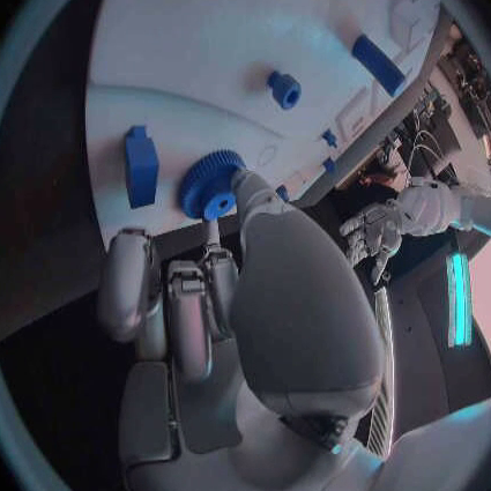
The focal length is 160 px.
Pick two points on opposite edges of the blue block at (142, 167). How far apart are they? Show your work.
True size ≈ 3.1 cm
Edge pixels: (142, 126), (142, 206)
Apparent size = 206 - 126 = 80 px
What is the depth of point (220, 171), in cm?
10.8
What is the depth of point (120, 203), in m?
0.082
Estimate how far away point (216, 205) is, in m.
0.120
